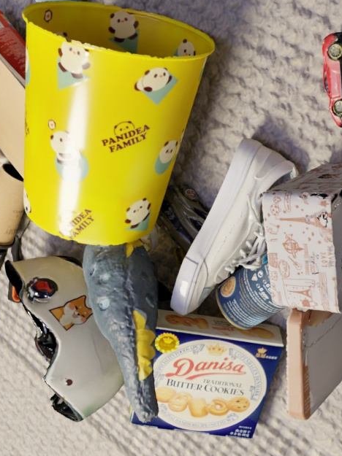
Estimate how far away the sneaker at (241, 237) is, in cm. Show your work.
Edges: (265, 145), (183, 314)
True span parallel to the image plane ≈ 23.9 cm
Span in pixels = sqrt((265 - 183)^2 + (314 - 145)^2) = 188 px
Focal length ≈ 670 px
Distance from the camera = focal length * true span / span in pixels = 670 * 23.9 / 188 = 85.2 cm
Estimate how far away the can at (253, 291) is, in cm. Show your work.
Edges: (218, 306), (269, 280)
True span parallel to the image plane ≈ 7.4 cm
Span in pixels = sqrt((269 - 218)^2 + (306 - 280)^2) = 57 px
Distance from the camera = focal length * true span / span in pixels = 670 * 7.4 / 57 = 87.0 cm
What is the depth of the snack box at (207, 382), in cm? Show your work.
Edges: (155, 342), (280, 359)
True span parallel to the image plane ≈ 17.7 cm
Span in pixels = sqrt((280 - 155)^2 + (359 - 342)^2) = 126 px
Distance from the camera = focal length * true span / span in pixels = 670 * 17.7 / 126 = 94.1 cm
